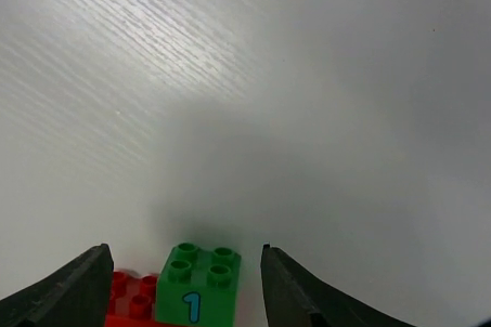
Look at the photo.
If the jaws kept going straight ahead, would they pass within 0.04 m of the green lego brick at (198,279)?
Yes.
